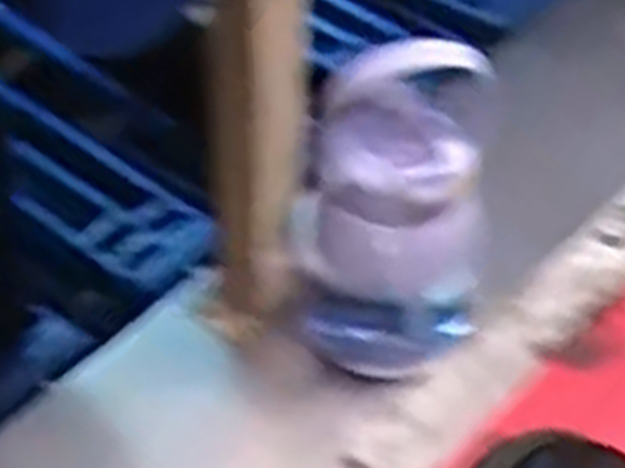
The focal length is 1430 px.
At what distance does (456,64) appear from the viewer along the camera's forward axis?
81.0cm

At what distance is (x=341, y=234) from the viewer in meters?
0.836

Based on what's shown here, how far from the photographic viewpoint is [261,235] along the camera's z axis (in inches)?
35.10

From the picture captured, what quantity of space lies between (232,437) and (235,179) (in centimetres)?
18.4

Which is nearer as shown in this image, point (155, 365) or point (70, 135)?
point (155, 365)

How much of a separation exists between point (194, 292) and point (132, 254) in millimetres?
58

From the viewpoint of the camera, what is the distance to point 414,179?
2.676 ft

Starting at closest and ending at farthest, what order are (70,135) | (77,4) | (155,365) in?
(77,4) → (155,365) → (70,135)

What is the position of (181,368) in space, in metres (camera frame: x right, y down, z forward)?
(-0.086, 0.089, 0.940)

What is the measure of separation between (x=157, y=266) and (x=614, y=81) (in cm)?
43.0

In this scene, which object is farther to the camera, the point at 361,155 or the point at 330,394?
the point at 330,394

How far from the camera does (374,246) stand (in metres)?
0.818

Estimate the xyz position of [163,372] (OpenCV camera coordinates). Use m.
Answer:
(-0.098, 0.091, 0.938)

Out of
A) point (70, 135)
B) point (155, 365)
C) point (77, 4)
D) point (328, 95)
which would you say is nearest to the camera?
point (77, 4)

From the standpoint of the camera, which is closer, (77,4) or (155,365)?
(77,4)

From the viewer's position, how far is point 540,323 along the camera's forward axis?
2.486 ft

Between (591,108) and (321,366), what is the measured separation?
36.7 cm

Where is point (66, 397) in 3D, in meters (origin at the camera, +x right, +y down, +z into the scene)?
(-0.157, 0.105, 0.912)

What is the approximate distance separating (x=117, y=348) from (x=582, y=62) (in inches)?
19.33

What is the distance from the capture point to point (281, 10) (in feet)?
2.562

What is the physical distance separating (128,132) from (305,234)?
511mm

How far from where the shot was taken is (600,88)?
1.186 meters

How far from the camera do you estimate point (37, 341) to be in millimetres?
966
